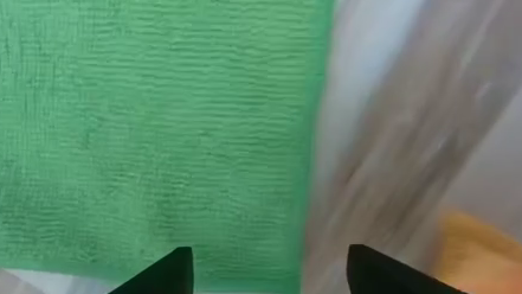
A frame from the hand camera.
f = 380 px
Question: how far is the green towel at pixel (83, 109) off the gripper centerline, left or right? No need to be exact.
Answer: Left 6cm.

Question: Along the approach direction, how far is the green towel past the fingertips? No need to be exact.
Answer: 2cm.

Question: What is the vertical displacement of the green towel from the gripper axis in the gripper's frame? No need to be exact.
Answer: Up 4cm.

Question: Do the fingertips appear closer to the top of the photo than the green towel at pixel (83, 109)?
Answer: No.

